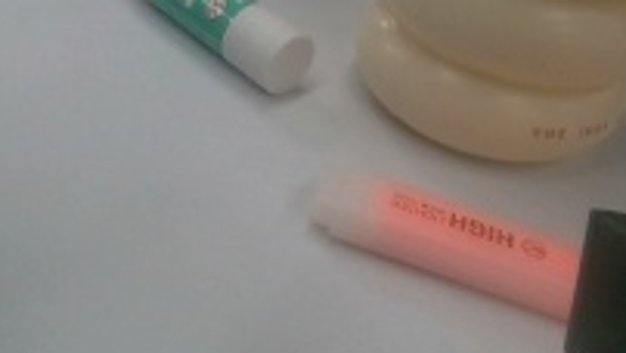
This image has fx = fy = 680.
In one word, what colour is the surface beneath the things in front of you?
Grey

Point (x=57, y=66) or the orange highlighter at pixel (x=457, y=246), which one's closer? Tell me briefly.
It looks like the orange highlighter at pixel (x=457, y=246) is nearer.

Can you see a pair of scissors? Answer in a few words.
No, no scissors.

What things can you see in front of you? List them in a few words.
Green-and-white stick, rounded cream object, pinkish-red highlighter, dark block-like edge

